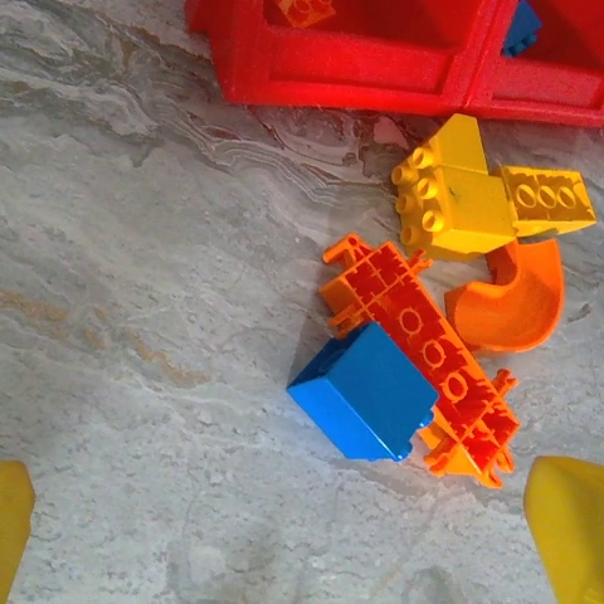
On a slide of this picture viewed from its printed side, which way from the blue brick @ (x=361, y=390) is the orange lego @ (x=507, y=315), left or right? right
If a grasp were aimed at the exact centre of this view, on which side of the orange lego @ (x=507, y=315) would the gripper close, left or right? left
